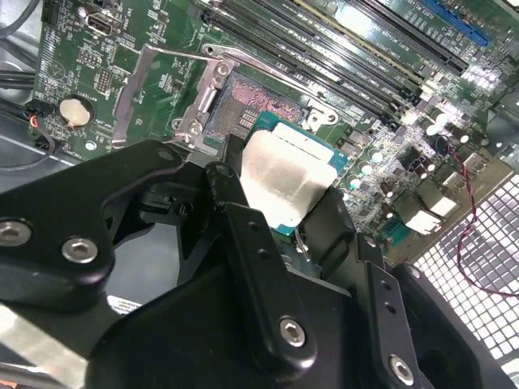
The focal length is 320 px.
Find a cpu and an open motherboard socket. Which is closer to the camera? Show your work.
Cpu: at (283, 175), depth ≈ 14.7 cm
Open motherboard socket: at (253, 106), depth ≈ 22.1 cm
Depths: 14.7 < 22.1
Closer: cpu
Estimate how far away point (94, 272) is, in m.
0.06
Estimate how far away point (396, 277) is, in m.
0.11
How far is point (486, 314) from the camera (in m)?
0.19
